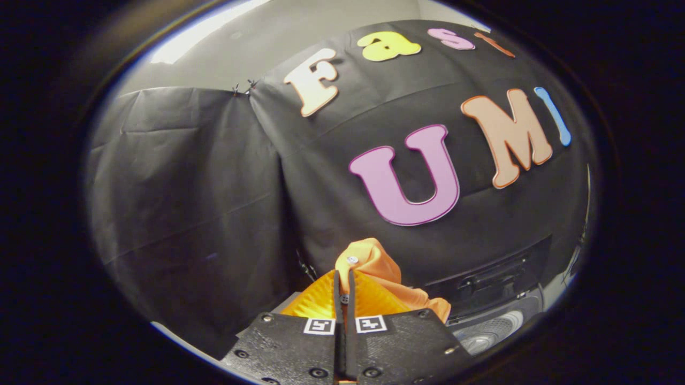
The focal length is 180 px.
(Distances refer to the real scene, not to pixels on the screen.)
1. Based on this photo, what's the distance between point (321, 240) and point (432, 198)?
Approx. 45.9 cm
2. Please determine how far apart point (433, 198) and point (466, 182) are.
Approx. 12.0 cm
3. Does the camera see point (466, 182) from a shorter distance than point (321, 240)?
Yes
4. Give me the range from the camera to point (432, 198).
Approx. 47.9 cm
